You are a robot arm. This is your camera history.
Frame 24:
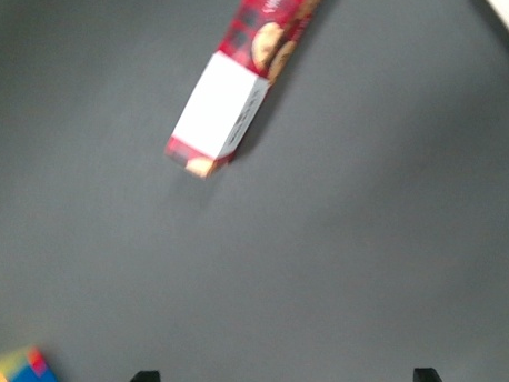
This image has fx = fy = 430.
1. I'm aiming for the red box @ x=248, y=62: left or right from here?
left
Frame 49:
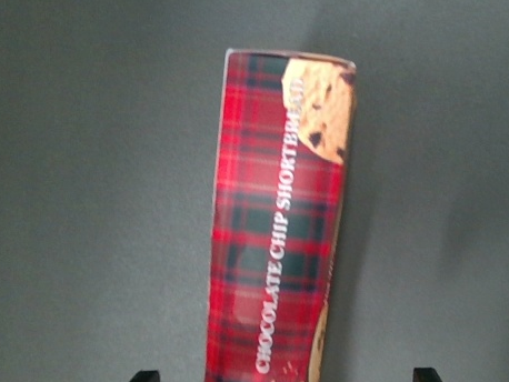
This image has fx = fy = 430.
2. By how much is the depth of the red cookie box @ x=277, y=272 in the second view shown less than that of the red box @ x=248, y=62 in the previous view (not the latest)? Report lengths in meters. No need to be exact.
0.21 m
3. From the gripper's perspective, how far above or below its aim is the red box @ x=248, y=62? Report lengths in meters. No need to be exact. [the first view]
0.16 m up
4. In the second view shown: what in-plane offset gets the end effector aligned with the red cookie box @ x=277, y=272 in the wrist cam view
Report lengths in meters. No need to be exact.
0.00 m left / 0.04 m up
